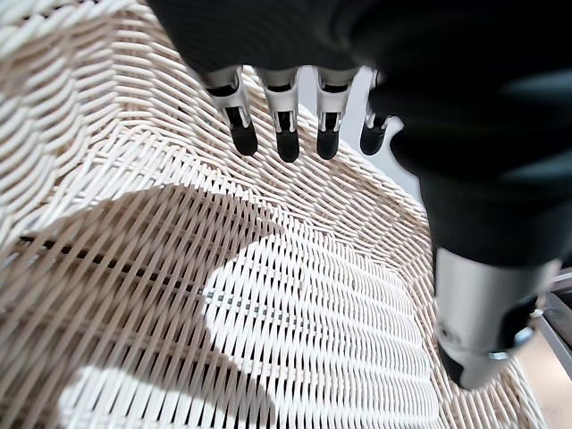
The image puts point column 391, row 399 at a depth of 21.0 cm.
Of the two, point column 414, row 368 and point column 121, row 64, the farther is point column 414, row 368.
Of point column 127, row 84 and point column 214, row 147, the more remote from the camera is point column 214, row 147.
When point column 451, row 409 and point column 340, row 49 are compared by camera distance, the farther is point column 451, row 409.
